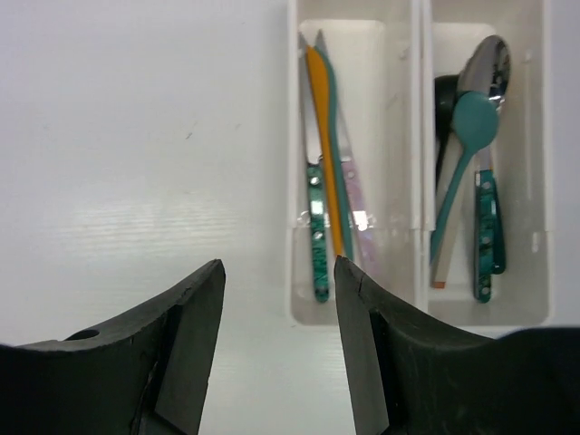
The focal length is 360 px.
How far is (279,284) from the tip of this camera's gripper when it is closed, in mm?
168

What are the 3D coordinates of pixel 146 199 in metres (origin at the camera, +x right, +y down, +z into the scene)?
(-0.127, -0.018, 0.313)

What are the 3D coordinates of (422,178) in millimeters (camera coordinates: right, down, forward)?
(96, -30, 261)

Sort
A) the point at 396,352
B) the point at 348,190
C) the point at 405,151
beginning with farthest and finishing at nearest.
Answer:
the point at 348,190 → the point at 405,151 → the point at 396,352

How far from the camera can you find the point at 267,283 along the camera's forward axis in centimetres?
31.3

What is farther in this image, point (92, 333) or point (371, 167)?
point (371, 167)

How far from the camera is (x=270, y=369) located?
0.311 meters

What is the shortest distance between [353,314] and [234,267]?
0.220 meters

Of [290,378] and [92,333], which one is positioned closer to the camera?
[92,333]

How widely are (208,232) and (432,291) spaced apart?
203 mm

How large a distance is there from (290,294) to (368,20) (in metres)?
0.244

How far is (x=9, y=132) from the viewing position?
12.26 inches

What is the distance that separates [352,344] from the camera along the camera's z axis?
0.342 ft

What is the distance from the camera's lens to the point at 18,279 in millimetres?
308

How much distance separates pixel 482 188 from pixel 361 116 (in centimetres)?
11.7

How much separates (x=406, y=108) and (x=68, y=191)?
0.956 ft

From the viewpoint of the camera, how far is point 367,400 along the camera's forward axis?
86 mm

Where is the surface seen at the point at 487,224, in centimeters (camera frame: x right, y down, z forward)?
(16.0, 0.3, 29.1)

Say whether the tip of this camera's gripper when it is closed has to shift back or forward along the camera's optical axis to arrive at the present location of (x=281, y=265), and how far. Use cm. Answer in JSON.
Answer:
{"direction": "forward", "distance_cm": 16.5}

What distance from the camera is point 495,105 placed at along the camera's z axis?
0.886 ft

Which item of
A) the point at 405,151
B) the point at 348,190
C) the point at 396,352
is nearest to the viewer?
the point at 396,352

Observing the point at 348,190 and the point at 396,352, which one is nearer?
the point at 396,352

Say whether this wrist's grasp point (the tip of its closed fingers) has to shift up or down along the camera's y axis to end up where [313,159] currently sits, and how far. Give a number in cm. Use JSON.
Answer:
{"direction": "up", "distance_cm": 7.1}

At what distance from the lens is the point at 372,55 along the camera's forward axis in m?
0.317

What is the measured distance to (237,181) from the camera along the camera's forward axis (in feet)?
1.034

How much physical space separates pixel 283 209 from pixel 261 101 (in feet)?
0.324

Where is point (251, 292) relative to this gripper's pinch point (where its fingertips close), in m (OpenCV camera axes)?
(-0.030, 0.044, 0.163)
